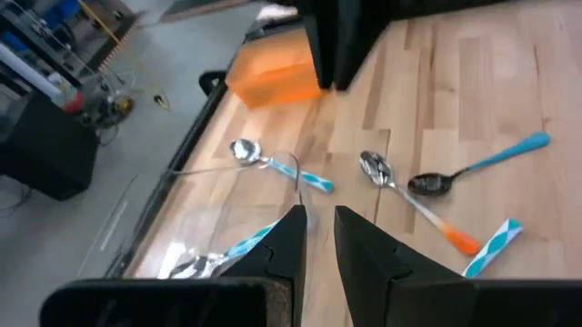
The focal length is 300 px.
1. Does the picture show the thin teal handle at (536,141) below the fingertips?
no
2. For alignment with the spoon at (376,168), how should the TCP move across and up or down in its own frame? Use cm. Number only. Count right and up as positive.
(9.8, -7.9)
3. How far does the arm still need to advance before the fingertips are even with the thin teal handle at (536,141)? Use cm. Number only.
23.4
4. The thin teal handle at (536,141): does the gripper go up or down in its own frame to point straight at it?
down
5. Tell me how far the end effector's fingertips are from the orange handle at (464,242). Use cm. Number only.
26.6
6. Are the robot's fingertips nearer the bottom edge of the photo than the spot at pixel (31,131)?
yes
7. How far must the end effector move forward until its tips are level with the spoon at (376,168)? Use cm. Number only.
26.6
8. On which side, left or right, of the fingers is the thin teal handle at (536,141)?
right
